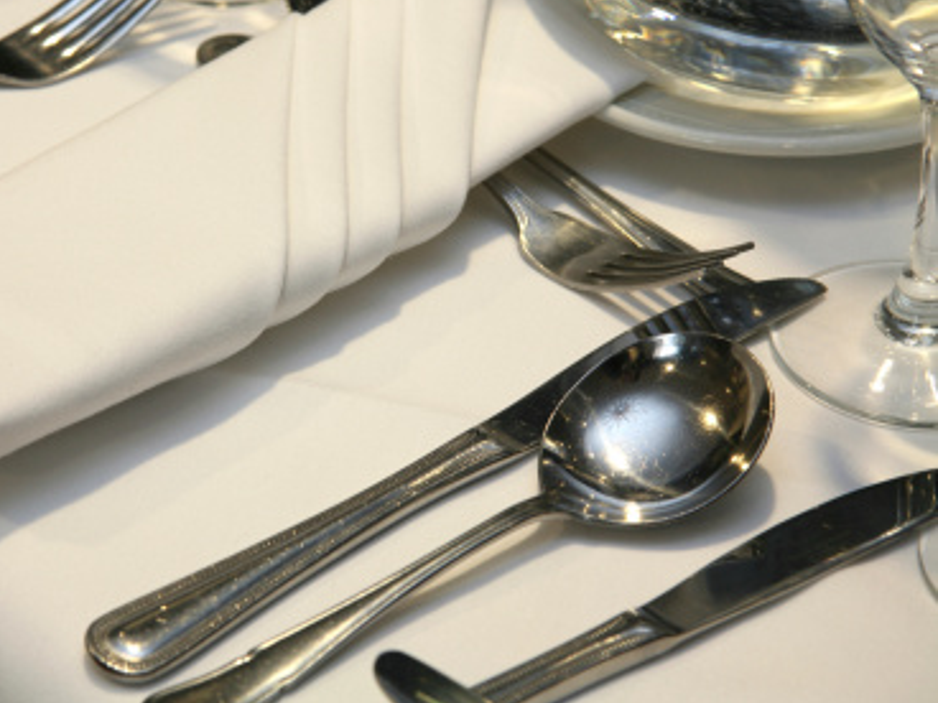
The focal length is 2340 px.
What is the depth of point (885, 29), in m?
0.563
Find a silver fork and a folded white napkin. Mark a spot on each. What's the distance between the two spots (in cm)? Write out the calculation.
Silver fork: pixel (595, 248), depth: about 63.4 cm
Folded white napkin: pixel (197, 207), depth: about 60.9 cm
Offset in the image plane: about 10.7 cm
Depth offset = 63.4 - 60.9 = 2.5 cm
Total distance = sqrt(offset in the image plane^2 + depth offset^2) = sqrt(10.7^2 + 2.5^2) = 11.0 cm
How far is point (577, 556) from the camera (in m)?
0.552
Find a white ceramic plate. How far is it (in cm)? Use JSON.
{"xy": [768, 123], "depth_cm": 66.1}
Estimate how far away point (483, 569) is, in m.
0.550
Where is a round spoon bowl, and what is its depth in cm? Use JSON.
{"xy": [656, 431], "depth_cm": 56.9}
